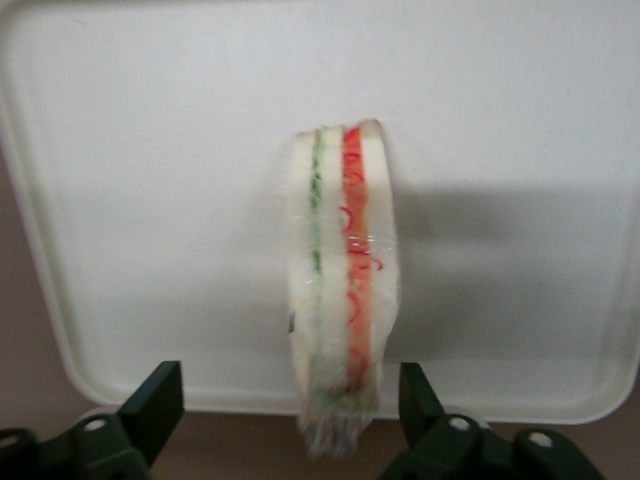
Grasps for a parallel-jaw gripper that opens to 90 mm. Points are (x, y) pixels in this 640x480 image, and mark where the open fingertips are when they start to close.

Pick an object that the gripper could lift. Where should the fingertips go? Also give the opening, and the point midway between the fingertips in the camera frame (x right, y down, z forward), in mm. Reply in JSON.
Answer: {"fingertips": [[271, 295], [422, 286]], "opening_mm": 72, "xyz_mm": [11, 22, 186]}

